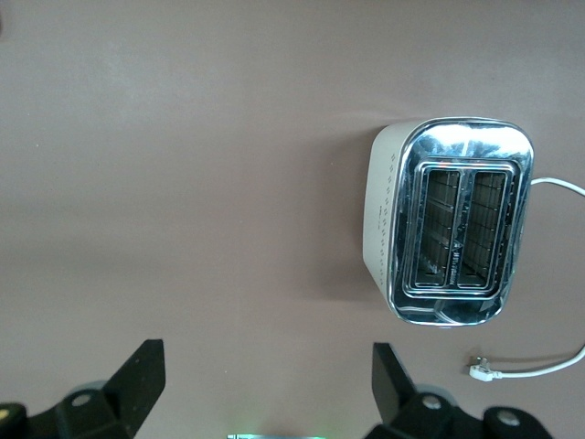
how far is the toaster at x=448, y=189 off the gripper line vertically in the hand cam
A: up by 6.7 cm
B: down by 6.7 cm
Answer: A
What lateral offset do the fingertips have to make up to be aligned with the toaster?
A: left by 19.0 cm
B: right by 19.0 cm
Answer: B
From where this photo was taken, how far away is the toaster?
A: 174.8 cm
B: 84.3 cm
C: 362.4 cm
D: 40.6 cm
Answer: D
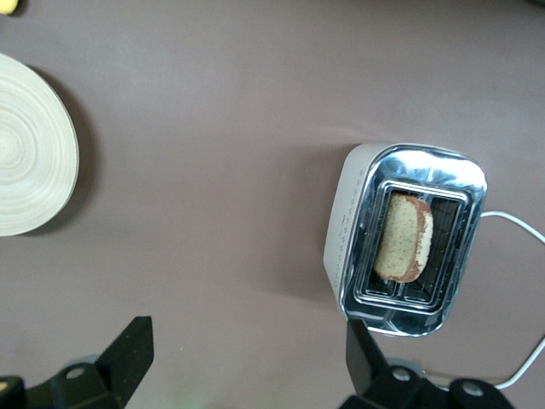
how far is the bread at x=407, y=229 off the gripper line vertically in the hand cam
I need it in centimetres.
Answer: up by 0.7 cm
What lateral offset do the fingertips have to make up to be aligned with the bread at x=407, y=229?
A: left by 16.7 cm
B: right by 16.7 cm
Answer: B
From where this photo was taken, how far away is the toaster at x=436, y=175?
A: 39.3 cm
B: 20.2 cm
Answer: A
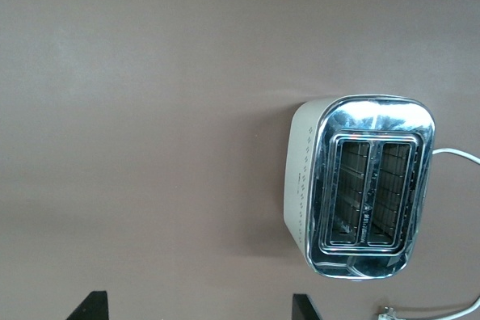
how far is the toaster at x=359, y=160 off the gripper line vertically in the hand cam
A: down by 6.5 cm
B: up by 6.5 cm
Answer: B
What lateral offset do the fingertips have to make up to be aligned with the toaster?
A: left by 19.0 cm
B: right by 19.0 cm
Answer: B
From where this photo was taken, how far away is the toaster?
A: 64.5 cm
B: 40.7 cm
Answer: B
